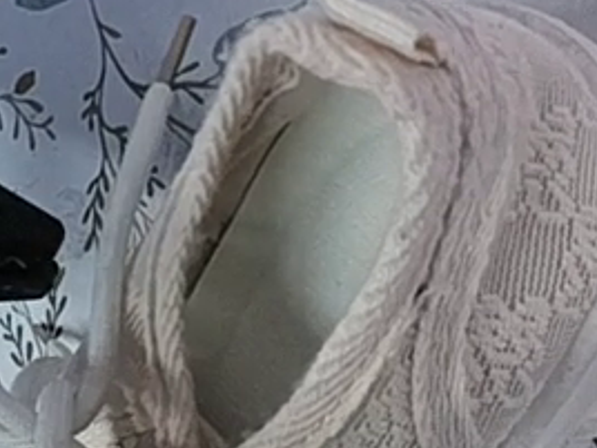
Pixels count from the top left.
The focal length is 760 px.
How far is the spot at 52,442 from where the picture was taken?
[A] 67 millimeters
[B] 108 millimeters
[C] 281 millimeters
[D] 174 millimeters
B
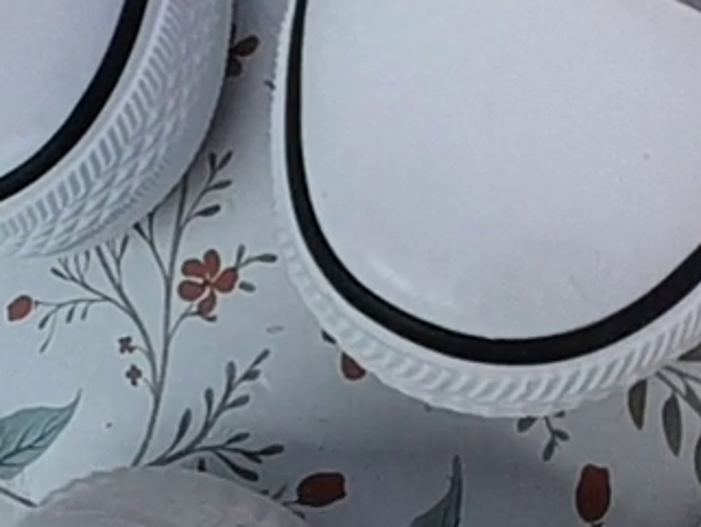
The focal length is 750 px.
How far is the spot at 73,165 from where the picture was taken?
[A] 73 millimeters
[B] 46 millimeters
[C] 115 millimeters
C
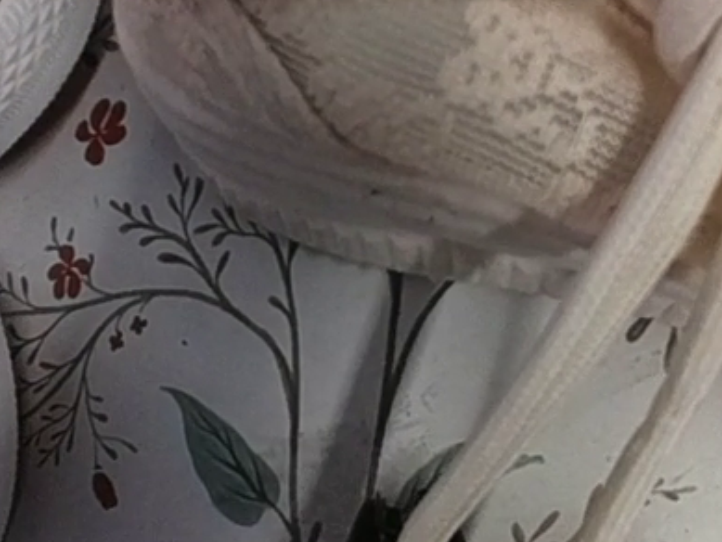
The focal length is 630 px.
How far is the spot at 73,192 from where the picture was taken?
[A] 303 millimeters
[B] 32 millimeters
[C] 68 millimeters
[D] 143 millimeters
D
